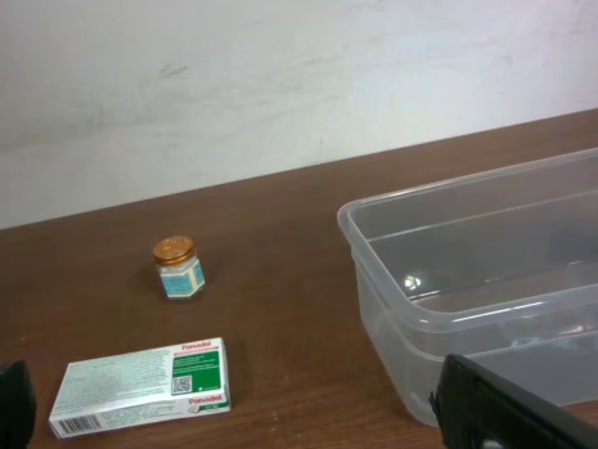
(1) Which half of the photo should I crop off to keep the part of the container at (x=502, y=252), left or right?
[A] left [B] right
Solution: A
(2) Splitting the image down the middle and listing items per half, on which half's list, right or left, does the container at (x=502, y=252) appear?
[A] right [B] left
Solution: A
